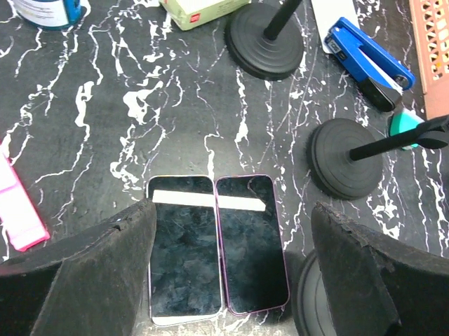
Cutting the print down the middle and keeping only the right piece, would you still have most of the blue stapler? Yes.
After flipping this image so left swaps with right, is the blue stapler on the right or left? Left.
